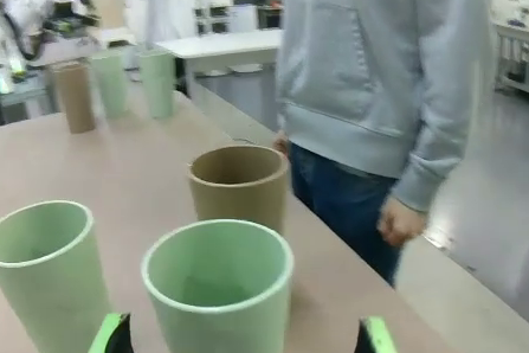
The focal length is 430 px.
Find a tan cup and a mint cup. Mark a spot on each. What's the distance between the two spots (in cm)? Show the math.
Tan cup: pixel (71, 75), depth ~ 93.2 cm
Mint cup: pixel (217, 276), depth ~ 29.7 cm
Difference across the image ~ 47.2 cm
Depth difference = 93.2 - 29.7 = 63.5 cm
Distance = sqrt(difference across the image**2 + depth difference**2) = sqrt(47.2**2 + 63.5**2) = 79.1 cm
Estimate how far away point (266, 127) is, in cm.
357.9
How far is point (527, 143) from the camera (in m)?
2.806
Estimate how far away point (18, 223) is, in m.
0.323
